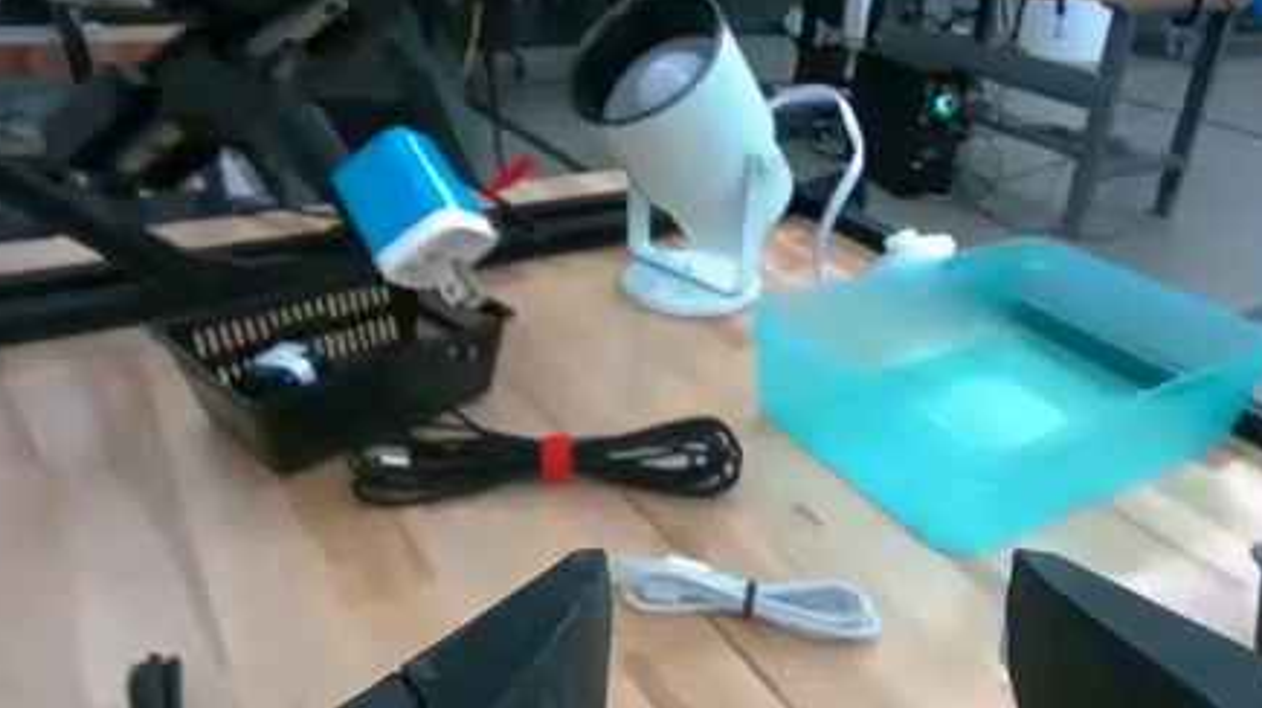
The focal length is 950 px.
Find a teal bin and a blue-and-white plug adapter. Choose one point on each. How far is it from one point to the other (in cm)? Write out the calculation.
Teal bin: pixel (996, 381), depth ≈ 60.8 cm
Blue-and-white plug adapter: pixel (410, 201), depth ≈ 28.4 cm
Gap across the image ≈ 26.7 cm
Depth gap = 60.8 - 28.4 = 32.4 cm
Straight-line distance = sqrt(gap across the image^2 + depth gap^2) = sqrt(26.7^2 + 32.4^2) = 42.0 cm
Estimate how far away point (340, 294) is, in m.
0.585
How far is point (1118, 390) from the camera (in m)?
0.603
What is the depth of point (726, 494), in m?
0.483
